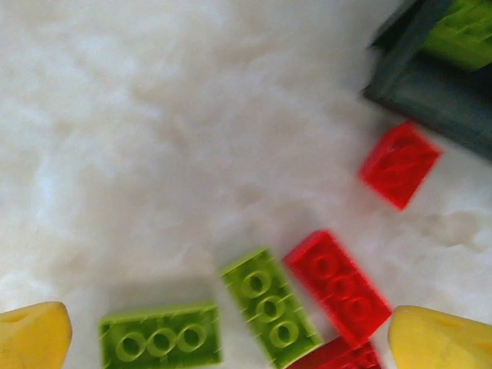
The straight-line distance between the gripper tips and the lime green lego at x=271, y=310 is 3.9 inches.
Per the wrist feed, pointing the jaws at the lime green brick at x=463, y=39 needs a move up.
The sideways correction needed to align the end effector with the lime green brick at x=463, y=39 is 6.1 inches right.
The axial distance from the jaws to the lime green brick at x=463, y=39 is 6.7 inches.
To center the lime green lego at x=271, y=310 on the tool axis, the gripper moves 1.0 inches right and 2.6 inches down.
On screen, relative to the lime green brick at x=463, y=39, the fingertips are lower.
